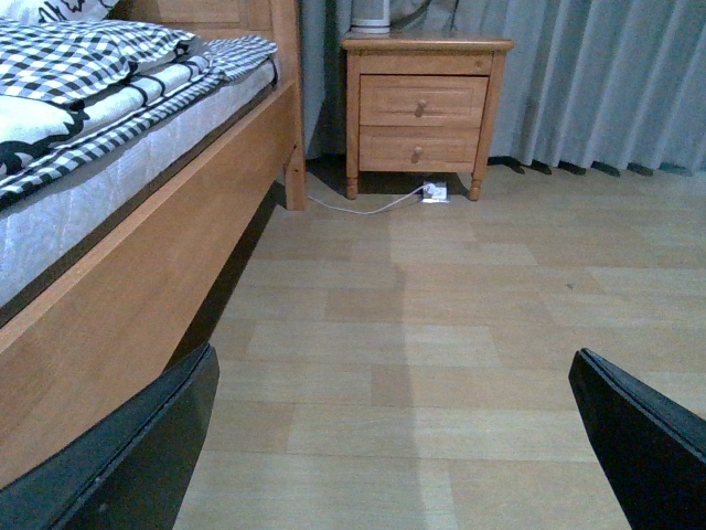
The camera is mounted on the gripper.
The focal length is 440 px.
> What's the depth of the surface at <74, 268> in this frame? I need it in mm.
365
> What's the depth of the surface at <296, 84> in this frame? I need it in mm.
1246
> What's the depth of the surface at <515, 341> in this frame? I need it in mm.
881
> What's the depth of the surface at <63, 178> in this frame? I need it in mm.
360
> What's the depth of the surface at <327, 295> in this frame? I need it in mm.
1009
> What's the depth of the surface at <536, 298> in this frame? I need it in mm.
1005
